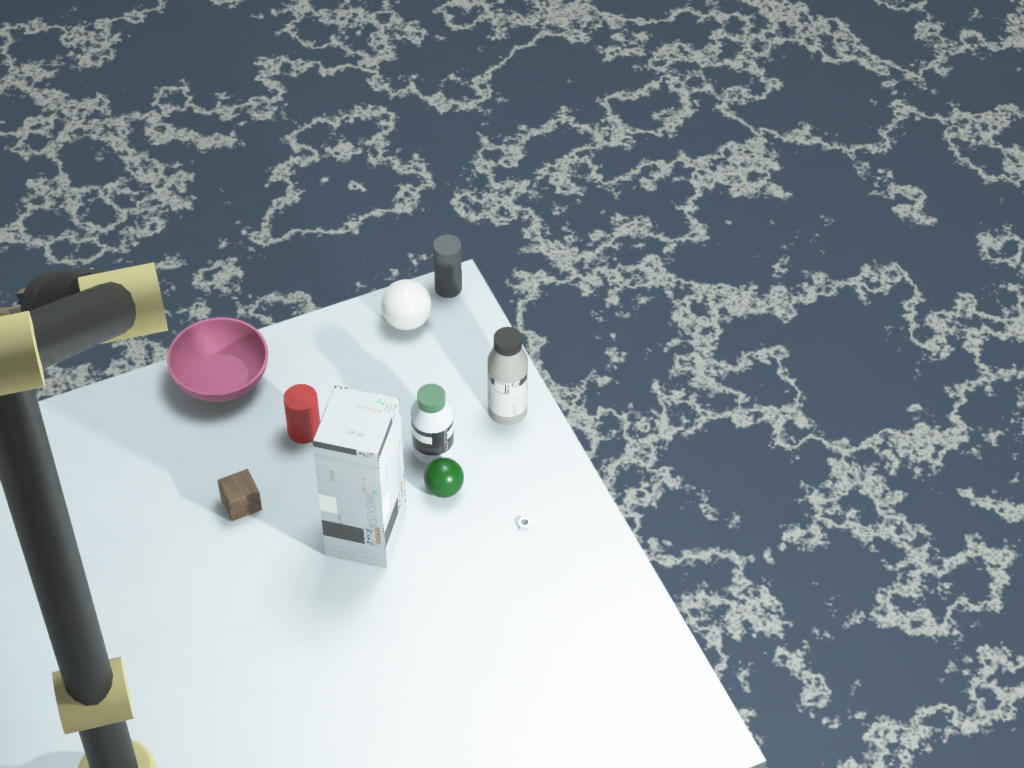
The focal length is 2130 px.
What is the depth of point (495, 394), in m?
2.278
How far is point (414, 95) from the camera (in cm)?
384.5
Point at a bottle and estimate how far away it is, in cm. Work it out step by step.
Position in the image: (432, 424)
Opposite edges: (411, 423), (453, 423)
Span in pixels = 453 - 411 = 42 px
Real span: about 4.4 cm
Distance from the camera = focal length * real span / span in pixels = 2130 * 4.4 / 42 = 223.1 cm
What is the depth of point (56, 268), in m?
3.580
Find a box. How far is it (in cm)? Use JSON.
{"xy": [360, 476], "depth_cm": 207.8}
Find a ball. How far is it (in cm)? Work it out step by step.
Position in the image: (443, 477)
Opposite edges: (444, 457), (444, 497)
Span in pixels = 497 - 457 = 40 px
Real span: about 4.2 cm
Distance from the camera = focal length * real span / span in pixels = 2130 * 4.2 / 40 = 223.7 cm
